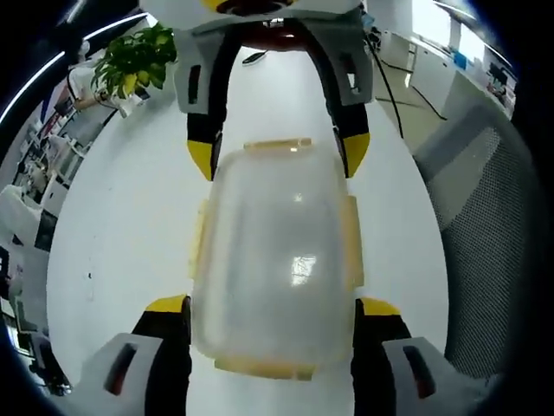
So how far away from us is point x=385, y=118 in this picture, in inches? 10.0 in
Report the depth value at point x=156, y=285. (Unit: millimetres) 190 mm
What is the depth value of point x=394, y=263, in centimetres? 15.9 cm
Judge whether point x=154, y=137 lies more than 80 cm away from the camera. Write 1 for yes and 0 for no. 0
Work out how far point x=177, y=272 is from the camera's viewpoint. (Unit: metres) 0.193 m
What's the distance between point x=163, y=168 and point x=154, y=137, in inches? 5.8 in
